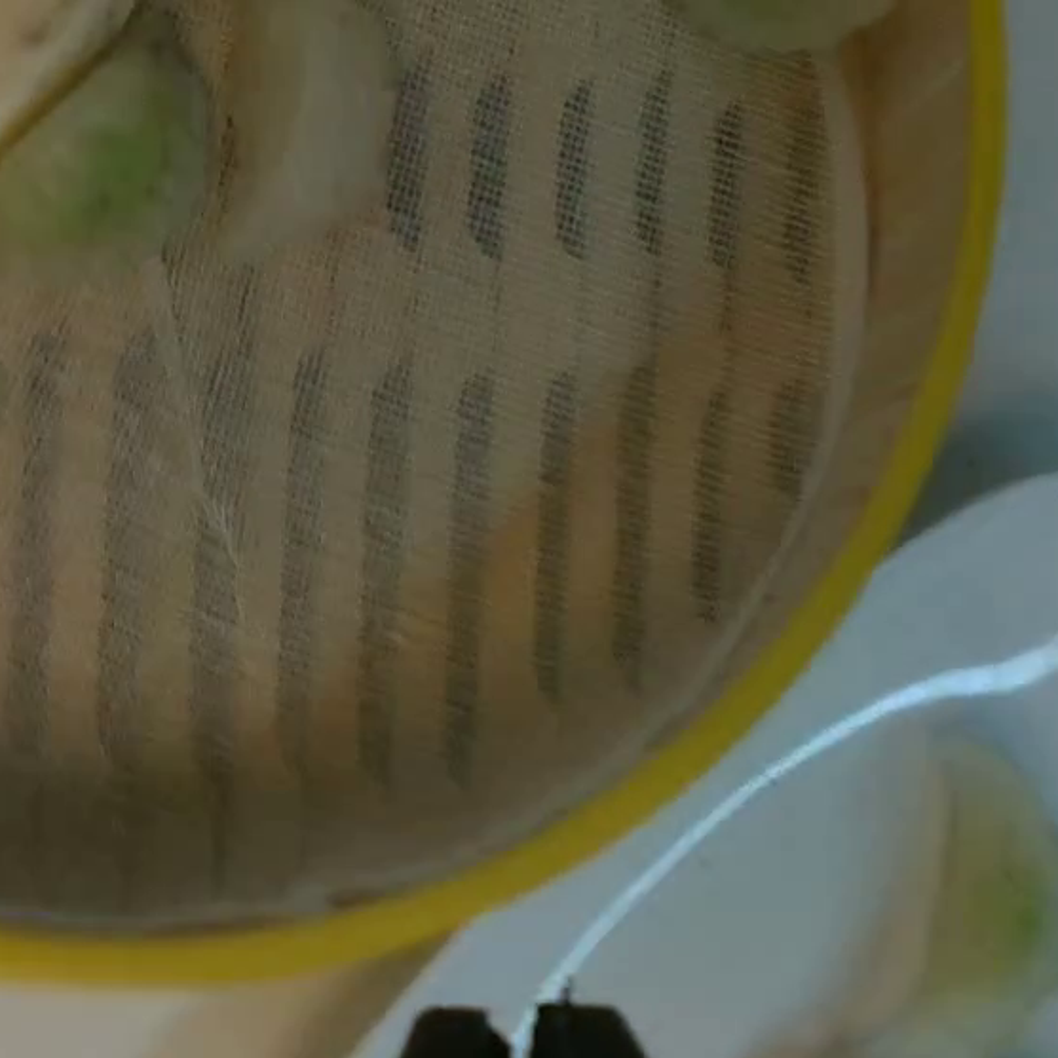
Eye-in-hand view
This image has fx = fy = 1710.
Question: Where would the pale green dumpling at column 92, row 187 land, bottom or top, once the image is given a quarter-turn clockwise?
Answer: top

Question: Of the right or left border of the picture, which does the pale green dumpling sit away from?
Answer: right

